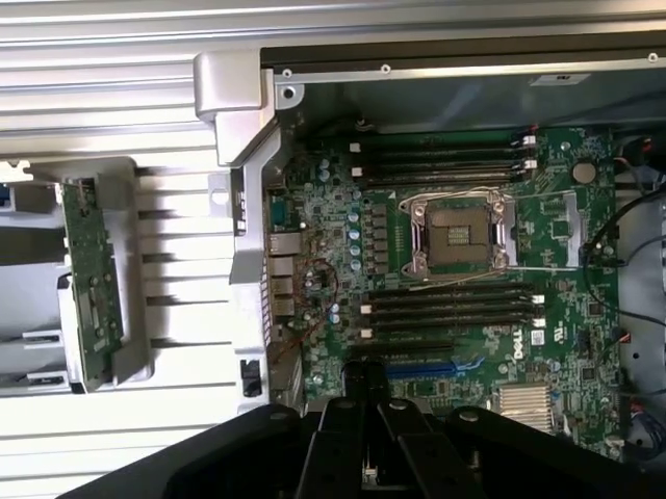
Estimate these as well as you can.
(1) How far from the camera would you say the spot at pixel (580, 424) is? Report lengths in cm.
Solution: 36.4
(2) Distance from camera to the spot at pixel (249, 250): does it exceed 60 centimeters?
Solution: No
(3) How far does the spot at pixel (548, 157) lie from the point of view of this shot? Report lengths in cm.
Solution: 35.7
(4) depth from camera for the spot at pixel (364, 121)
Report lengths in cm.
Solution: 32.3
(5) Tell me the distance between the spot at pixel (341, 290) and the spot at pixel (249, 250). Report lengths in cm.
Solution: 15.0
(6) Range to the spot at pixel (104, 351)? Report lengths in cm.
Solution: 32.8
